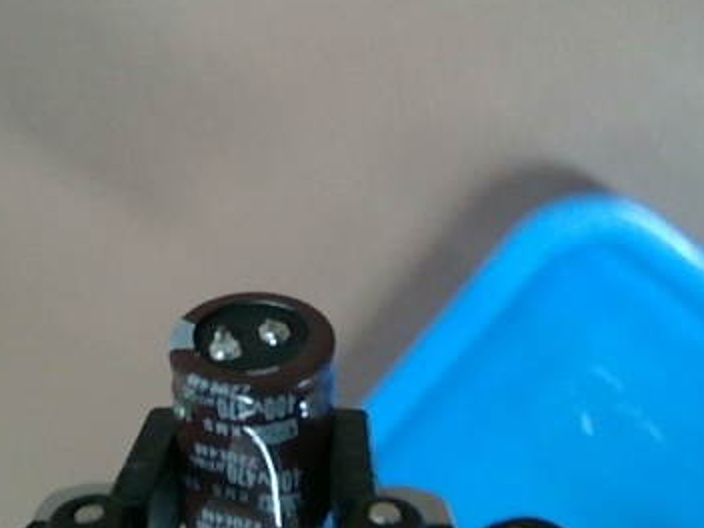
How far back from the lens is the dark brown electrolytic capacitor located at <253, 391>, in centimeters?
roughly 13.1 cm
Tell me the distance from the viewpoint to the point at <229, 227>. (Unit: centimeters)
roughly 32.2 cm
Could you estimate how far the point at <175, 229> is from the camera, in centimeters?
roughly 32.4 cm
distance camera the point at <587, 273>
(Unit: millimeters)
roughly 315 mm
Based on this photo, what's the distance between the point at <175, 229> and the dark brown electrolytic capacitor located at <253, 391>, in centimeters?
roughly 20.4 cm
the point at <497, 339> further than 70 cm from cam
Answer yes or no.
no
